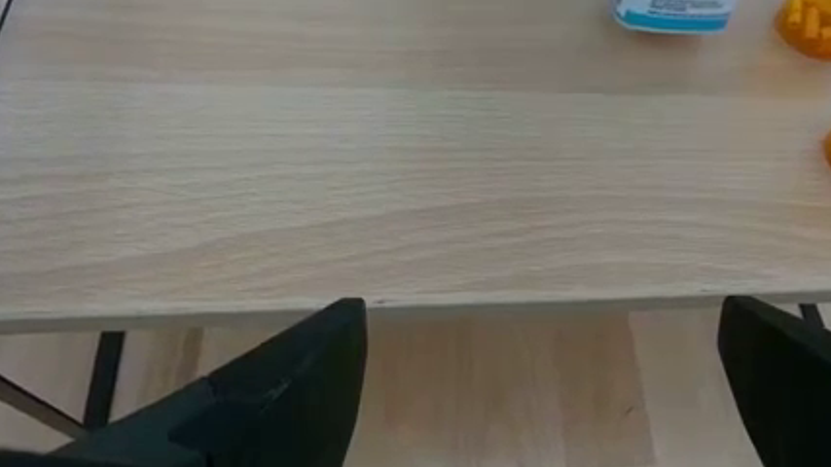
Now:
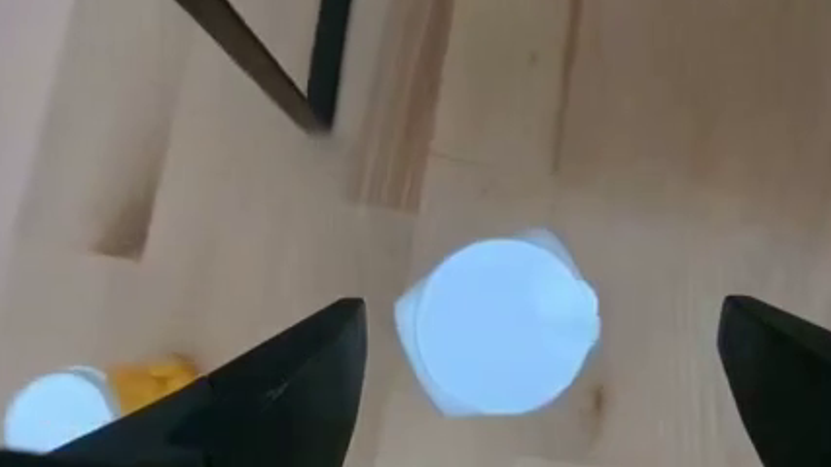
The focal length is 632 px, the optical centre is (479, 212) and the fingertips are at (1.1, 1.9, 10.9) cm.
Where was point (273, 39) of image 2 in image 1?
[51, 394]
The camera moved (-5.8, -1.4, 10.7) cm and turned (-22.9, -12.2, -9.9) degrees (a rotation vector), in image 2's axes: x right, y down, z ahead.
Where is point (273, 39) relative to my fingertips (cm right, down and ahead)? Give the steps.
Match in image 1: (51, 394)
Lens distortion: too large to triangulate
Depth ≈ 22.9 cm
Right of the camera = (x − centre x) × depth ÷ focal length = (273 − 479) × 22.9 ÷ 632 = -7.5 cm
Down from the camera = (y − centre y) × depth ÷ focal length = (39 − 212) × 22.9 ÷ 632 = -6.3 cm
Offset = (right, down, depth) − fingertips = (-7.5, -6.3, 22.9) − (1.1, 1.9, 10.9) = (-8.6, -8.2, 12.0) cm
Would closing now pinch that exact spot? no
